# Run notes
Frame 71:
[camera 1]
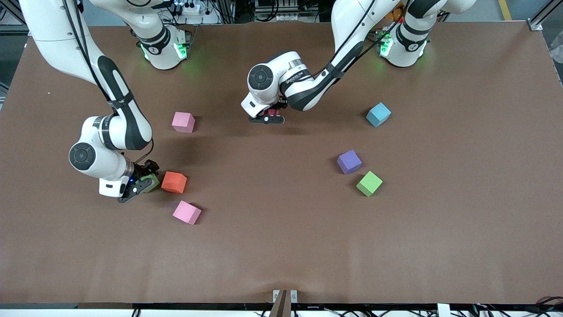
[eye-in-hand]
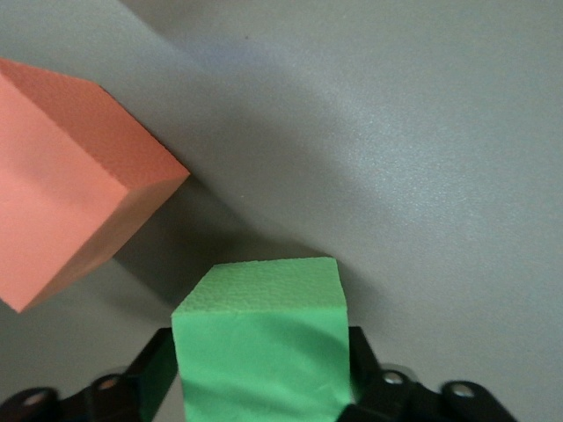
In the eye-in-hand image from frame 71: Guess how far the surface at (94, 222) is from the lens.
Its depth is about 107 millimetres.
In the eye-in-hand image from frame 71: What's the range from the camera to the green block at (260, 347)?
It's 114 millimetres away.
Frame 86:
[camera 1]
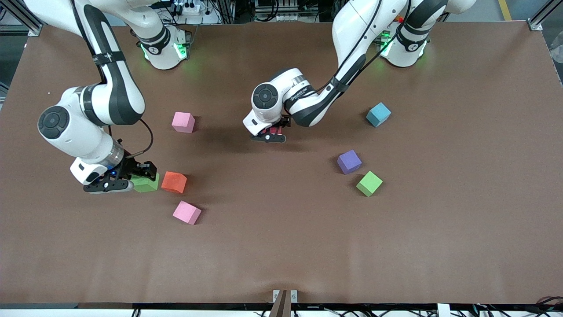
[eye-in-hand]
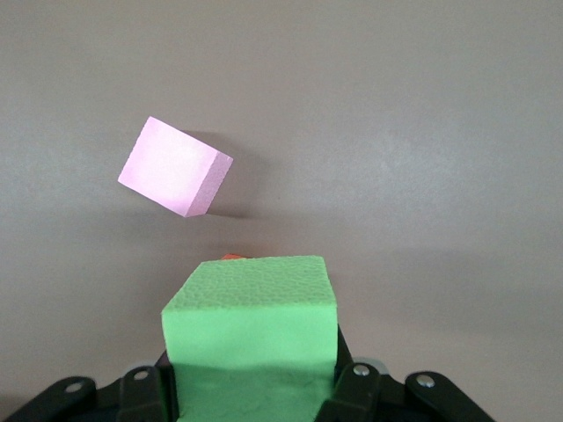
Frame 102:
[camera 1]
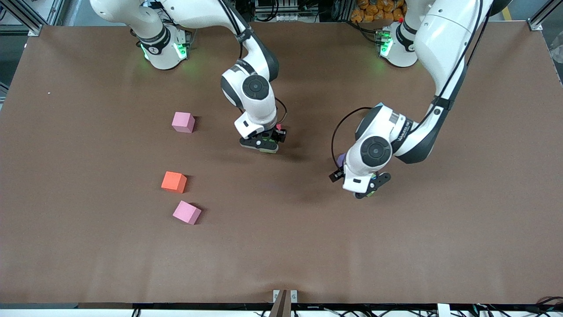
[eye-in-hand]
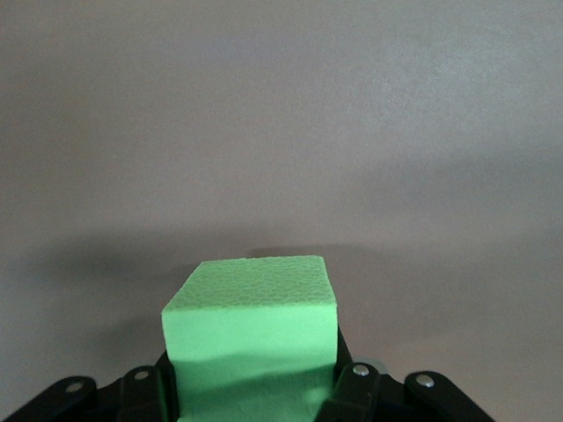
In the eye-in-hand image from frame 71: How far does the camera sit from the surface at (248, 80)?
152 millimetres, roughly.
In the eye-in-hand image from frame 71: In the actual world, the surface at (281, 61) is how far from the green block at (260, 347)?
Approximately 118 millimetres.
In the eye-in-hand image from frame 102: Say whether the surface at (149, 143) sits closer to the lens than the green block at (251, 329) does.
Nope.
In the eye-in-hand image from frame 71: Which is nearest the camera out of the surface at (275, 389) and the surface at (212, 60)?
The surface at (275, 389) is the nearer one.
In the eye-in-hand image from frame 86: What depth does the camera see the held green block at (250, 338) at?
Around 115 millimetres.
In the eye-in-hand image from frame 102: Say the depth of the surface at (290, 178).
The surface at (290, 178) sits about 204 millimetres away.
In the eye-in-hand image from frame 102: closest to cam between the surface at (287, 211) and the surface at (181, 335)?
The surface at (181, 335) is closer to the camera.
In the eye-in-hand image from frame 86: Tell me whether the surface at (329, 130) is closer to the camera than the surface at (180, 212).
Nope.
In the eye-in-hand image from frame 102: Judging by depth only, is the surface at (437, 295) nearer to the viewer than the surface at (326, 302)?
Nope.
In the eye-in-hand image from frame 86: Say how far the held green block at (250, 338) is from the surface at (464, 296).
Looks like 270 millimetres.
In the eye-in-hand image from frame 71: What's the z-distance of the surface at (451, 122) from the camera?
Somewhere near 151 millimetres.
